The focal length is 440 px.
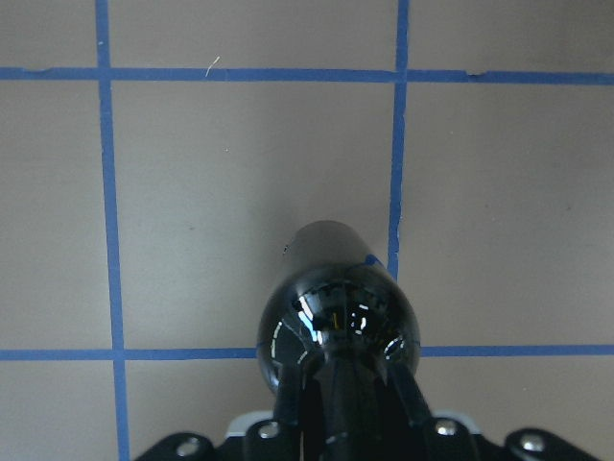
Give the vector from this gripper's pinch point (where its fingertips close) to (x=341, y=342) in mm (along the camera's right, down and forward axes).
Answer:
(0, -13, 18)

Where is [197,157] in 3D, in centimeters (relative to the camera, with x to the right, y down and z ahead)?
(-9.6, -6.0, 37.1)

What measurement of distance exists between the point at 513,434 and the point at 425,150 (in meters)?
0.294

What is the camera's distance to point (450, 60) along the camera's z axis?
14.34 inches

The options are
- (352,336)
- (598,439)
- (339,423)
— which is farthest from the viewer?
(598,439)

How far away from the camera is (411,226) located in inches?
15.14

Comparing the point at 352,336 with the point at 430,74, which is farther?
the point at 430,74

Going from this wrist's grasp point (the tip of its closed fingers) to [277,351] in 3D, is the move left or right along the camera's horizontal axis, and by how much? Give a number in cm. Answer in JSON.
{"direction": "left", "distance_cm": 2.7}

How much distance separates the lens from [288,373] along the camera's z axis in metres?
0.150

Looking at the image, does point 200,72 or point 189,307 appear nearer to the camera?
point 200,72

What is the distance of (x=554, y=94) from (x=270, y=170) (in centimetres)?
24.6

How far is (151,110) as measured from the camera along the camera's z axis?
1.196 feet

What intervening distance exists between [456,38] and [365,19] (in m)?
0.076

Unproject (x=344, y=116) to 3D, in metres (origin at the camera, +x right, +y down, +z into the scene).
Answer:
(0.028, -0.094, 0.369)

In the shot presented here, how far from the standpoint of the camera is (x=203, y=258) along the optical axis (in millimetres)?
384

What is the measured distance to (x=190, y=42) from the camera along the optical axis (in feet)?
1.172

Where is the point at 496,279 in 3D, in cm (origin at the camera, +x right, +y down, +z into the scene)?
(16.4, 4.4, 39.4)

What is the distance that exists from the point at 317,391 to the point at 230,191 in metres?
0.254

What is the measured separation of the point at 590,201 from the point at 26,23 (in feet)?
1.613

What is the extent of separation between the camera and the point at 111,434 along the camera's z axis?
0.407 m

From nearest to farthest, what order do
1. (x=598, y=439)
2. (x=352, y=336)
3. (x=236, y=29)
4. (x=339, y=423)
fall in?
(x=339, y=423)
(x=352, y=336)
(x=236, y=29)
(x=598, y=439)

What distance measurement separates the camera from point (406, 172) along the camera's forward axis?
37.7 cm

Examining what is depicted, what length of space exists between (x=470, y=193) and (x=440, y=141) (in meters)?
0.052

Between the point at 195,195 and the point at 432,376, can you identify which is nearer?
the point at 195,195

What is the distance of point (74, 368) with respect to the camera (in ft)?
1.301

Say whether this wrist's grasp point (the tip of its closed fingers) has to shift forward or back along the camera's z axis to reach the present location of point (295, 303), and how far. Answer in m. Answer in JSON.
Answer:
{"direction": "forward", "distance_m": 0.035}

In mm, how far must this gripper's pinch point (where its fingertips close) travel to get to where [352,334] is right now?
26
